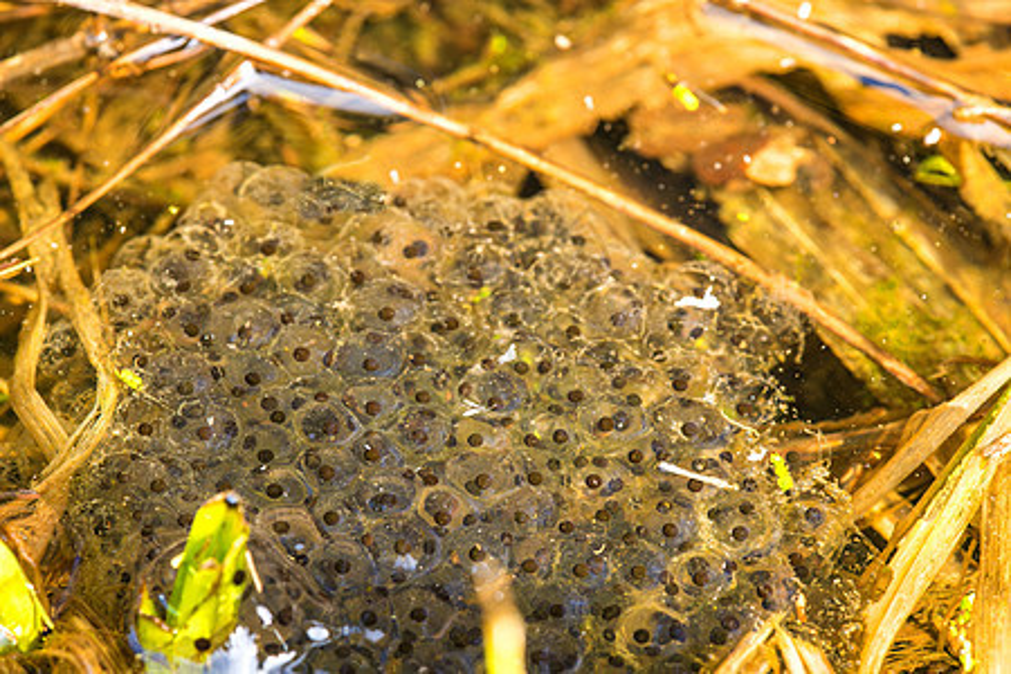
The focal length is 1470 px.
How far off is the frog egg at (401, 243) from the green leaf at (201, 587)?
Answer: About 5.1 centimetres
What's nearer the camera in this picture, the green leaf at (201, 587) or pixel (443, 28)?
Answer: The green leaf at (201, 587)
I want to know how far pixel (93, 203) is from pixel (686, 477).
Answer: About 7.4 centimetres
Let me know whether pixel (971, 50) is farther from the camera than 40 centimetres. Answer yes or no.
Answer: No
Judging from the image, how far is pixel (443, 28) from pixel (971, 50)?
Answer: About 6.9 centimetres
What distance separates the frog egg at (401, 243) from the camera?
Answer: About 16.6 centimetres
